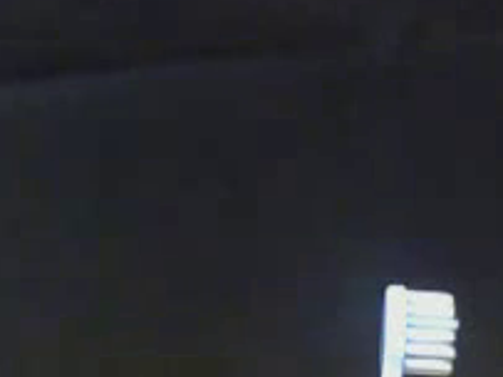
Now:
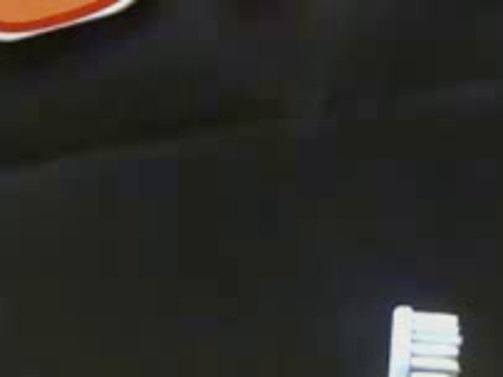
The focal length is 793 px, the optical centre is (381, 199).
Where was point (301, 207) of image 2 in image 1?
[369, 134]
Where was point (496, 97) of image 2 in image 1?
out of view
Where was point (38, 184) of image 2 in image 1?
[106, 97]
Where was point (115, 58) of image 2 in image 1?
out of view
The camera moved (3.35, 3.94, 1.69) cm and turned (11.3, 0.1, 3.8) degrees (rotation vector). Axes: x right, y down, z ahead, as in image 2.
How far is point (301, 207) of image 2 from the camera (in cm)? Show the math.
Match in image 1: (369, 134)
Lens distortion: too large to triangulate
Estimated depth: about 39.5 cm
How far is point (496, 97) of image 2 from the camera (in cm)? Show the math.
Match in image 1: out of view, so can't triangulate
Estimated depth: about 37.4 cm
